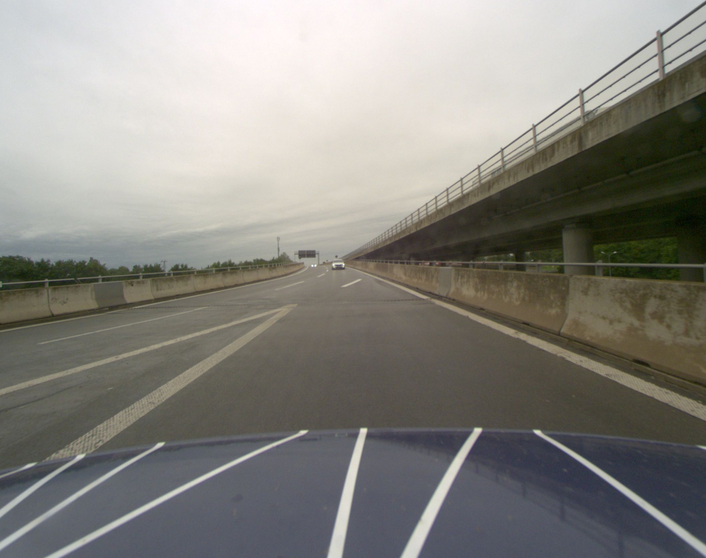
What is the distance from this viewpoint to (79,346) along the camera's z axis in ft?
26.5

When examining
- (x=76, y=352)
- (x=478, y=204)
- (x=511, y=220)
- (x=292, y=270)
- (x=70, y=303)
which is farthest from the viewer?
(x=292, y=270)

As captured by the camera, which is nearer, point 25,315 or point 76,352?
point 76,352

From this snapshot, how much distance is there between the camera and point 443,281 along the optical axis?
11949 millimetres

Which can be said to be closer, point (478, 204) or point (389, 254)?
point (478, 204)

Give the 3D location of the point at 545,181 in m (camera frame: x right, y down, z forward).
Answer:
(7.13, -3.62, 12.08)

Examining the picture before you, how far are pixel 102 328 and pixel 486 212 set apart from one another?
17831 millimetres

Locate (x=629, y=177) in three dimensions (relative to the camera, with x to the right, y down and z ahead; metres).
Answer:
(8.34, -3.06, 9.74)

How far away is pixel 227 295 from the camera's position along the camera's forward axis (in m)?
18.1

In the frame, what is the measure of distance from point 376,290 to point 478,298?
28.3 ft

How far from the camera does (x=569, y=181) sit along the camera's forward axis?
1211cm

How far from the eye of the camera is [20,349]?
807 centimetres

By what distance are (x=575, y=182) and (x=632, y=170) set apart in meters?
1.77

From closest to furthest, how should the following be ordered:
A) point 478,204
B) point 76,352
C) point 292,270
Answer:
point 76,352, point 478,204, point 292,270

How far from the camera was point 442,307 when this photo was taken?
1064 centimetres

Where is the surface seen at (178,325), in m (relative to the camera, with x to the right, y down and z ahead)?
(-5.11, 1.35, 10.25)

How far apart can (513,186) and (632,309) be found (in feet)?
31.0

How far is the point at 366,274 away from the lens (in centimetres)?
3222

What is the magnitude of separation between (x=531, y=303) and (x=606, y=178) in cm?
869

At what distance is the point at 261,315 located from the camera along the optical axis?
11.2 meters

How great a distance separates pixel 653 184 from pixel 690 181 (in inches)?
43.7

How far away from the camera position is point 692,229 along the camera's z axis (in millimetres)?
16369

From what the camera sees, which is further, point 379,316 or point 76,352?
point 379,316
